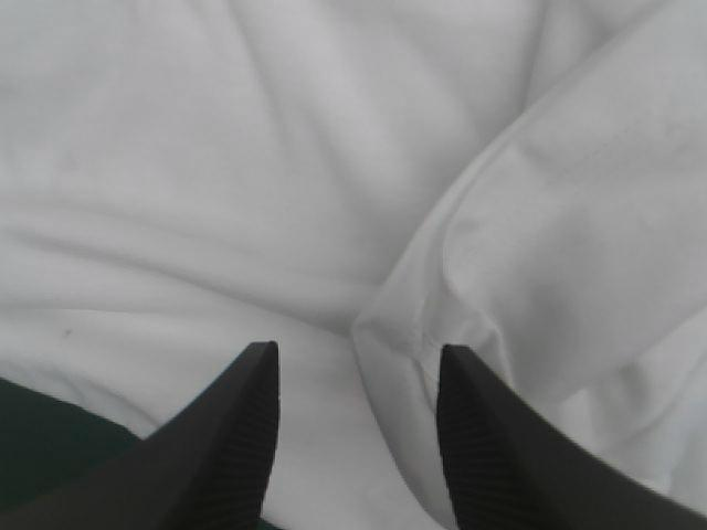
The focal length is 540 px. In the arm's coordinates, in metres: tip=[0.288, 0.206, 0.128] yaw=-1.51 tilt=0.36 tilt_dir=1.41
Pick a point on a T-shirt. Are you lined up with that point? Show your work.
T-shirt: at (277, 166)
Where the gripper would land: (402, 318)
Error right in the image: about -0.036 m
Error up in the image: about 0.042 m
Image right, in the arm's axes = (cos(yaw), sin(yaw)) = (cos(-1.51), sin(-1.51)) = (0.061, -0.998)
Image up, in the arm's axes = (-sin(yaw), cos(yaw)) = (0.998, 0.061)
Move = error right * image right + error up * image up = -0.036 * (0.061, -0.998) + 0.042 * (0.998, 0.061) = (0.040, 0.038) m
New position = tip + move = (0.288, 0.206) + (0.040, 0.038) = (0.328, 0.244) m
Distance to move = sqrt(0.040^2 + 0.038^2) = 0.055 m
Lined up (within 0.02 m)? 0.055 >= 0.02, so no
